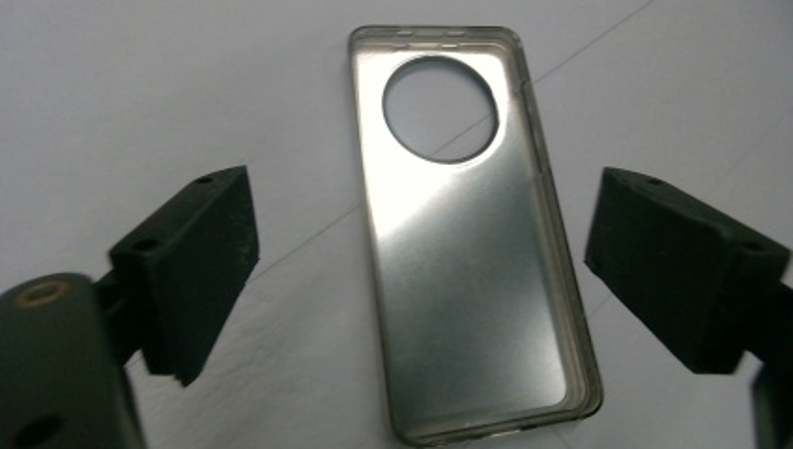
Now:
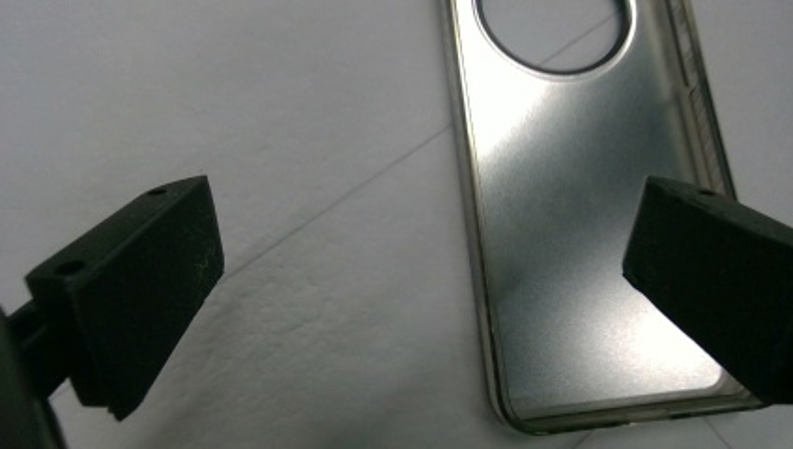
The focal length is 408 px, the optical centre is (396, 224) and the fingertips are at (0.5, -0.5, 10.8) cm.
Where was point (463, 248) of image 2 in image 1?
[367, 303]
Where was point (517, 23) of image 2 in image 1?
[413, 123]
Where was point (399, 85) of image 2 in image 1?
[318, 172]
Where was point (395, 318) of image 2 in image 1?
[313, 361]
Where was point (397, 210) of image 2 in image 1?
[315, 274]
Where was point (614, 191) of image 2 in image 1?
[487, 255]
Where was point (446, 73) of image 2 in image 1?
[355, 162]
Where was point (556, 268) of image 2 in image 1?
[441, 316]
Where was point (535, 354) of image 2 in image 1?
[424, 386]
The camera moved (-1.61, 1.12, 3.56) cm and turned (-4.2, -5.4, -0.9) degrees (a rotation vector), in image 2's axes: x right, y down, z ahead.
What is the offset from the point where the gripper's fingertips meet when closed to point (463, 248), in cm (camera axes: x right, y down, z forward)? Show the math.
Match in image 1: (367, 303)
Lens distortion: small
With the camera's turn undone = (367, 303) rotated by (4.2, 5.4, 0.9) degrees = (405, 272)
Parallax in x = 405 − 463 = -58 px
Pixels from centre = 405 − 396 = 9 px
Depth = (focal length × move right − pixels from centre × move ahead) ÷ parallax = (408 × (-1.61) − 9 × 3.56) ÷ (-58) = (-656.88 − 32.04) ÷ (-58) = -688.92 ÷ (-58) = 11.9 cm
Right of the camera = (x − centre x) × depth ÷ focal length = (463 − 396) × 11.9 ÷ 408 = 2.0 cm
Down from the camera = (y − centre y) × depth ÷ focal length = (248 − 224) × 11.9 ÷ 408 = 0.7 cm
Offset = (right, down, depth) − fingertips = (2.0, 0.7, 11.9) − (0.5, -0.5, 10.8) = (1.5, 1.2, 1.1) cm
Between the fingers? maybe
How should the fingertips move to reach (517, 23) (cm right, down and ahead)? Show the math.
Match in image 1: (413, 123)
Lens distortion: small
With the camera's turn undone = (413, 123) rotated by (4.2, 5.4, 0.9) degrees = (454, 90)
Parallax in y = 90 − 23 = 67 px
Pixels from centre = 90 − 224 = -134 px
Depth = (focal length × move down − pixels from centre × move ahead) ÷ parallax = (408 × 1.12 − (-134) × 3.56) ÷ 67 = (456.96 − (-477.04)) ÷ 67 = 934 ÷ 67 = 13.9 cm
Right of the camera = (x − centre x) × depth ÷ focal length = (517 − 396) × 13.9 ÷ 408 = 4.1 cm
Down from the camera = (y − centre y) × depth ÷ focal length = (23 − 224) × 13.9 ÷ 408 = -6.8 cm
Offset = (right, down, depth) − fingertips = (4.1, -6.8, 13.9) − (0.5, -0.5, 10.8) = (3.6, -6.3, 3.1) cm
Between the fingers? no
